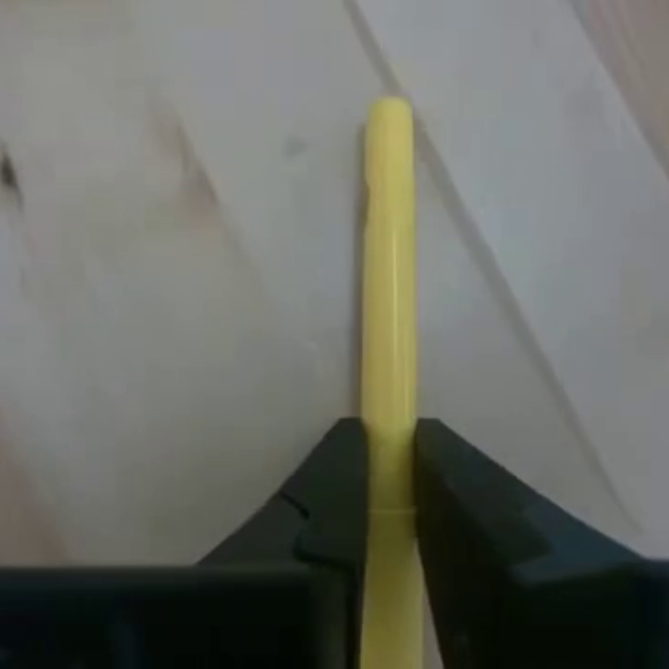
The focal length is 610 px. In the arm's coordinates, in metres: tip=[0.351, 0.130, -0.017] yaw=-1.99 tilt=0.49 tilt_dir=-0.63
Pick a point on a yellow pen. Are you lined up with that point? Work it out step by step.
Yellow pen: at (389, 279)
Going straight down, the gripper lands at: (383, 441)
Offset right in the picture ~ 0.000 m
Offset up in the picture ~ 0.029 m
Picture right, in the arm's axes = (cos(yaw), sin(yaw)) = (cos(-1.99), sin(-1.99)) = (-0.407, -0.913)
Picture up, in the arm's axes = (-sin(yaw), cos(yaw)) = (0.913, -0.407)
Move = offset right * picture right + offset up * picture up = 0.000 * (-0.407, -0.913) + 0.029 * (0.913, -0.407) = (0.026, -0.012) m
Target = tip + move = (0.351, 0.130) + (0.026, -0.012) = (0.377, 0.118) m
Length of the move = sqrt(0.026**2 + (-0.012)**2) = 0.029 m
Lined up (within 0.02 m)? 0.029 >= 0.02, so no
